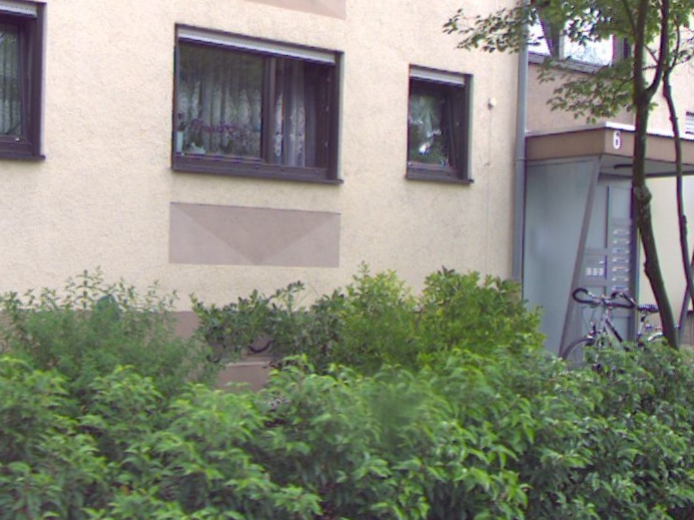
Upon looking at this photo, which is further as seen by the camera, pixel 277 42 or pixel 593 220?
pixel 593 220

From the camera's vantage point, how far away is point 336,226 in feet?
32.6

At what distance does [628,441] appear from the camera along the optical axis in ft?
15.2

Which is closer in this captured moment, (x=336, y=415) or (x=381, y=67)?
(x=336, y=415)

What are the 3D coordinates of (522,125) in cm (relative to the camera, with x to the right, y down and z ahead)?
(189, -146, 1178)

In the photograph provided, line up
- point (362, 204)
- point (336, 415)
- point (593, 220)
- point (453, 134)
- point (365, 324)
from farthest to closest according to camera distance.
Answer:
point (593, 220)
point (453, 134)
point (362, 204)
point (365, 324)
point (336, 415)

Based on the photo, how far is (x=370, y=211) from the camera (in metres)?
10.2

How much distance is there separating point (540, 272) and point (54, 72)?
6.21 m

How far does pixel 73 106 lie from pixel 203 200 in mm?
1508

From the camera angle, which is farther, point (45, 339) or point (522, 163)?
point (522, 163)

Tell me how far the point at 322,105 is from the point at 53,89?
2.97 metres

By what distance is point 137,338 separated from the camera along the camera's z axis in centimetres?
578

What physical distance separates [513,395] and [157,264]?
4.81 metres

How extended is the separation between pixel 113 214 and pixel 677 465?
5.02 m

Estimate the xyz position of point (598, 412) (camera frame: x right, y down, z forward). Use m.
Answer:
(1.05, 0.63, 4.58)

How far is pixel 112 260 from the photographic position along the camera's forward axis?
27.0 ft

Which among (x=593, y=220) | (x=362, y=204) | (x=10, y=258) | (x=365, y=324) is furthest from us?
(x=593, y=220)

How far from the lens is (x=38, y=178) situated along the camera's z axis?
771 centimetres

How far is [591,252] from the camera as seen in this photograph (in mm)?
12742

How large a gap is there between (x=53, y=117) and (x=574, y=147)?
5.80 metres

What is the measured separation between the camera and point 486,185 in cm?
1141

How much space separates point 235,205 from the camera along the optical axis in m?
9.08

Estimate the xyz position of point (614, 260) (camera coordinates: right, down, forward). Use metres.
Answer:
(3.18, 0.00, 13.13)
